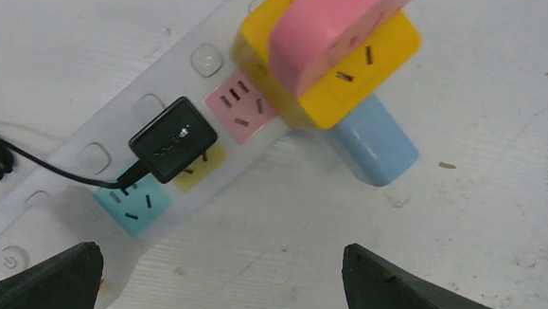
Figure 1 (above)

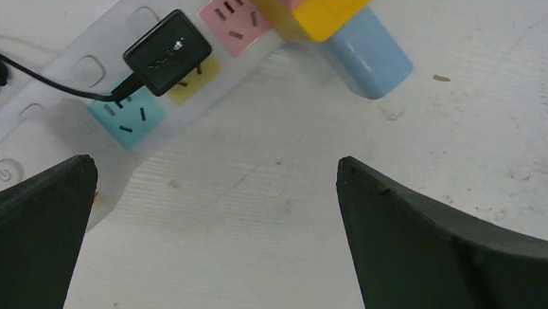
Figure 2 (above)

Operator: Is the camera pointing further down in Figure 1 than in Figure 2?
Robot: no
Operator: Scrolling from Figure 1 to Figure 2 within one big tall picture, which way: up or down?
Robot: down
